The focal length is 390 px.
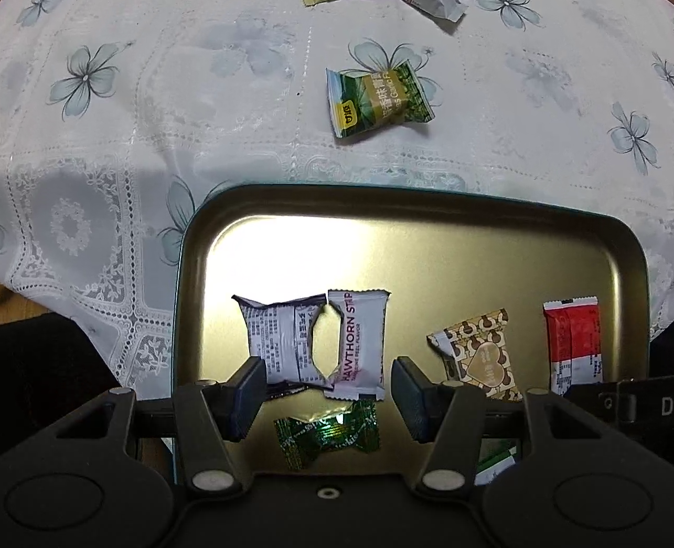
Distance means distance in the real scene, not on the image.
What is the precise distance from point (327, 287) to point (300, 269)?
0.062 ft

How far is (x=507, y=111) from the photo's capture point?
26.7 cm

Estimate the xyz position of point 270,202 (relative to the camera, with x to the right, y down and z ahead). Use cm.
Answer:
(-3.9, -4.3, 22.7)

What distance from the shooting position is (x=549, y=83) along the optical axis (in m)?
0.278

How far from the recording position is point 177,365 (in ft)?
0.640

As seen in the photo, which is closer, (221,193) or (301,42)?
(221,193)

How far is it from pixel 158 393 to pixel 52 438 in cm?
20.6

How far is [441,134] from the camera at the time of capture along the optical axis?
10.13 inches

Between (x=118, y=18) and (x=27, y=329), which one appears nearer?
(x=27, y=329)

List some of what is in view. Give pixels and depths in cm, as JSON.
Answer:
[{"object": "green foil candy", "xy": [326, 435], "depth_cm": 21.5}, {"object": "green pea packet", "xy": [378, 99], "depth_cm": 23.4}, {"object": "gold tray", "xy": [458, 252], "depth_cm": 23.8}, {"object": "white label packet", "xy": [279, 336], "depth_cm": 20.9}, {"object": "hawthorn strip", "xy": [357, 346], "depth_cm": 22.0}, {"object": "flowered tablecloth", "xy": [168, 88], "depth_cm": 24.7}]

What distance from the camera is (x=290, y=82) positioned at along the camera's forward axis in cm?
25.5

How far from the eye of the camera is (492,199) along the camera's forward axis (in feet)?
0.707

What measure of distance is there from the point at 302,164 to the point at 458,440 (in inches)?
8.16

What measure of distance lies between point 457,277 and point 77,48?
1.211 ft

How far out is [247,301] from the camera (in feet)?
0.704

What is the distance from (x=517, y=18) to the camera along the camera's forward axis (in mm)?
289

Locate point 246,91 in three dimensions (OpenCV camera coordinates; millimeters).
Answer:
(-64, -130, 251)

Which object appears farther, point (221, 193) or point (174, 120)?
point (174, 120)
